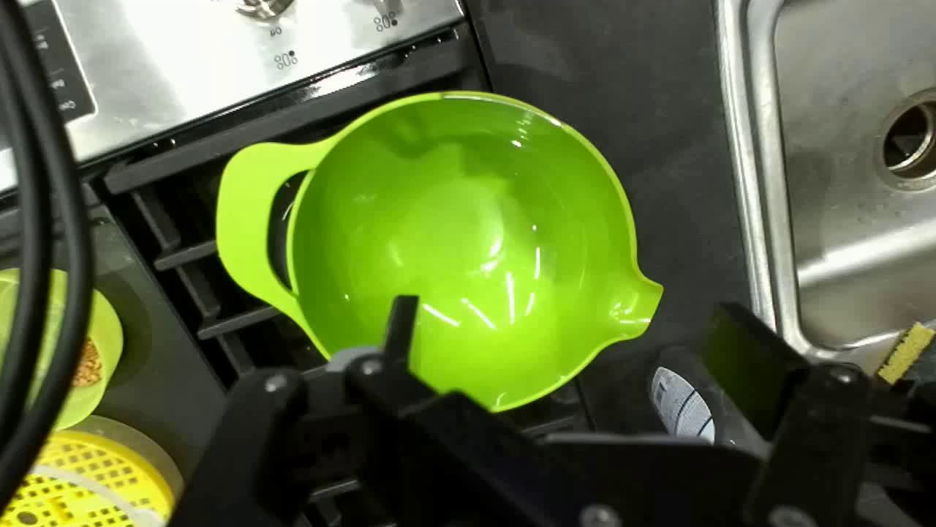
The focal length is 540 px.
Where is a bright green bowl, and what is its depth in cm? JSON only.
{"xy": [463, 211], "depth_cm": 35.8}
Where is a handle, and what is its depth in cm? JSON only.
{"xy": [265, 163], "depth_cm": 27.4}
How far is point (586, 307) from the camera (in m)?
0.329
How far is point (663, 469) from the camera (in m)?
0.089
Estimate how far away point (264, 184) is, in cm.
27.7
